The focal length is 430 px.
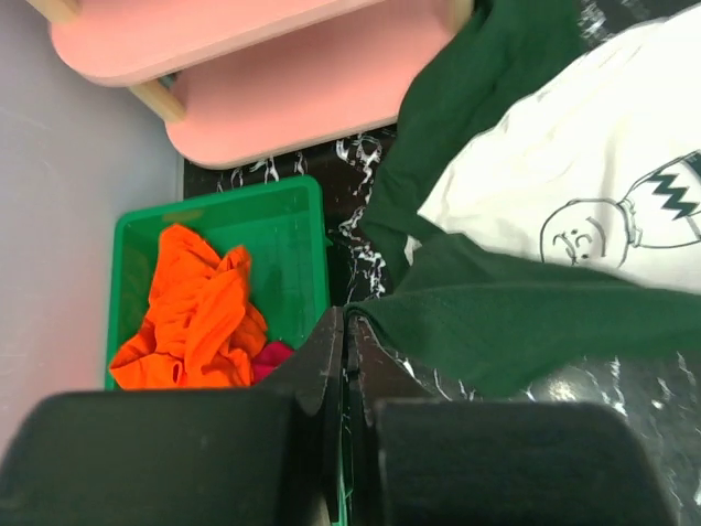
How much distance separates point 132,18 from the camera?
1.223 ft

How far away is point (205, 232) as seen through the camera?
52.5 cm

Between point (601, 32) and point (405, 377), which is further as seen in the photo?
point (601, 32)

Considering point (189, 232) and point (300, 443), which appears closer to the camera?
point (300, 443)

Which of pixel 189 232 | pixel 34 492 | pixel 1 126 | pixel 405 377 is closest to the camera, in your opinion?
pixel 34 492

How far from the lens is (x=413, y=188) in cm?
45.9

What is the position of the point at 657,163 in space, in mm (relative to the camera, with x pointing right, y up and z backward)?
(299, 97, -412)

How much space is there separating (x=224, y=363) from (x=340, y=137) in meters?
0.280

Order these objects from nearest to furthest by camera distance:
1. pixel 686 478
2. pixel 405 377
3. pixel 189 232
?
pixel 405 377
pixel 686 478
pixel 189 232

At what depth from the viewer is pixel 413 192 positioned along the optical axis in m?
0.459

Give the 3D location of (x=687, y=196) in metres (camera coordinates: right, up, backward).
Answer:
(0.316, 0.062, -0.398)

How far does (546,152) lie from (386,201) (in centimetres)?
17.1

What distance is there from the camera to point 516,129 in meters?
0.448

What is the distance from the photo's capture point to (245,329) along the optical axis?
447 millimetres

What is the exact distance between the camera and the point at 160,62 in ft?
1.180

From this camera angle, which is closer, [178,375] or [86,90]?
[178,375]

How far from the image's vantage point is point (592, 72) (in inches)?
17.52

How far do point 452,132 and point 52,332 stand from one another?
1.453 feet

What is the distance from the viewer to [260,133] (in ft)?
1.677

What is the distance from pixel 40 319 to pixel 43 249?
6.5 centimetres

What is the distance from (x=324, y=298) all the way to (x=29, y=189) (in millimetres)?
292

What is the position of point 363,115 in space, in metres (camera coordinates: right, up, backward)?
(0.014, 0.166, -0.484)

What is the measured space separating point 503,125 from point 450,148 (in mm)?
60
